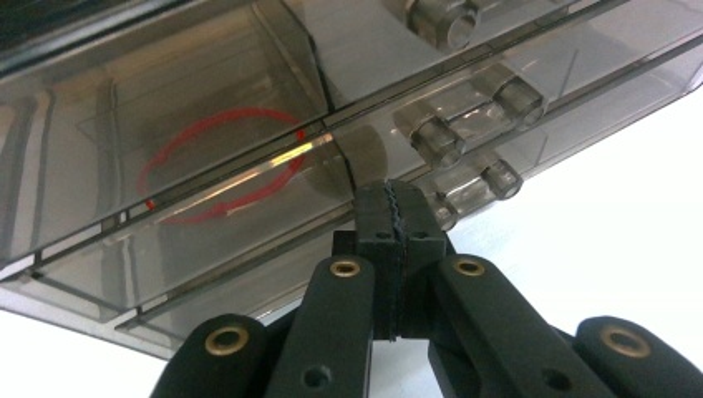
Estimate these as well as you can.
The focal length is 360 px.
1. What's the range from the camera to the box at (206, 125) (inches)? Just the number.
2.7
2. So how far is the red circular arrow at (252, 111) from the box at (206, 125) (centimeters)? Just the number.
0.9
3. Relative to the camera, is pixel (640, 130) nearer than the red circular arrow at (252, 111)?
No
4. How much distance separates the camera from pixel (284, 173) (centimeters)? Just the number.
8.7
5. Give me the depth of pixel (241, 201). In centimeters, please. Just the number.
8.7
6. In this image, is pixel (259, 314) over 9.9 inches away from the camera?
No
